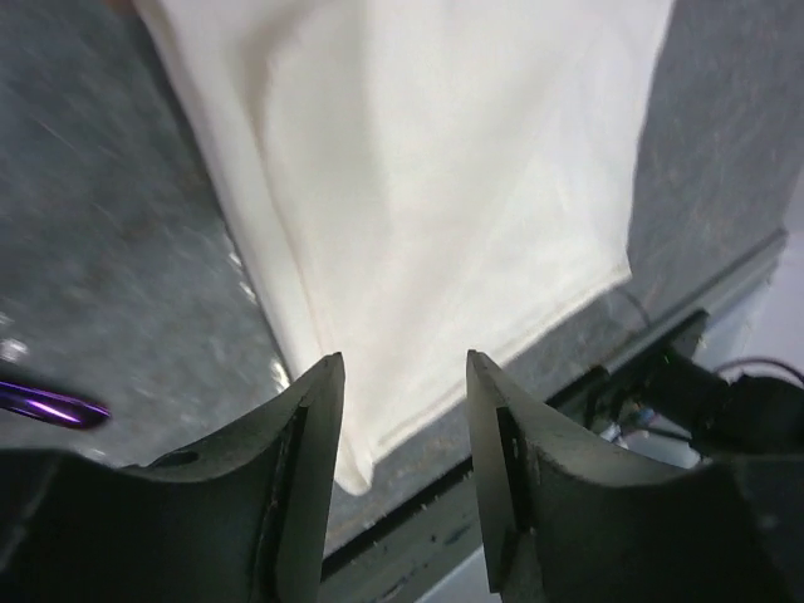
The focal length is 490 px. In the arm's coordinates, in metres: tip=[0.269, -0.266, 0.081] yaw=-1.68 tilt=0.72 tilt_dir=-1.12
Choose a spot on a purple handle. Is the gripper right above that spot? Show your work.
Purple handle: at (48, 407)
Where the gripper would land: (296, 277)
Error right in the image ≈ -0.093 m
Error up in the image ≈ -0.017 m
Image right, in the arm's axes = (cos(yaw), sin(yaw)) = (cos(-1.68), sin(-1.68)) = (-0.109, -0.994)
Image up, in the arm's axes = (-sin(yaw), cos(yaw)) = (0.994, -0.109)
Move = error right × image right + error up × image up = -0.093 × (-0.109, -0.994) + (-0.017) × (0.994, -0.109) = (-0.007, 0.094) m
Target = tip + move = (0.269, -0.266) + (-0.007, 0.094) = (0.262, -0.172) m
Length of the move = √((-0.007)² + 0.094²) = 0.094 m
Lined up (within 0.02 m)? 0.094 ≥ 0.02, so no
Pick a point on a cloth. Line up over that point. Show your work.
Cloth: at (420, 160)
Where the gripper would land: (296, 277)
Error right in the image ≈ 0.062 m
Error up in the image ≈ 0.039 m
Image right, in the arm's axes = (cos(yaw), sin(yaw)) = (cos(-1.68), sin(-1.68)) = (-0.109, -0.994)
Image up, in the arm's axes = (-sin(yaw), cos(yaw)) = (0.994, -0.109)
Move = error right × image right + error up × image up = 0.062 × (-0.109, -0.994) + 0.039 × (0.994, -0.109) = (0.032, -0.066) m
Target = tip + move = (0.269, -0.266) + (0.032, -0.066) = (0.301, -0.332) m
Length of the move = √(0.032² + (-0.066)²) = 0.073 m
Lined up before the move (within 0.02 m)? 0.073 ≥ 0.02, so no
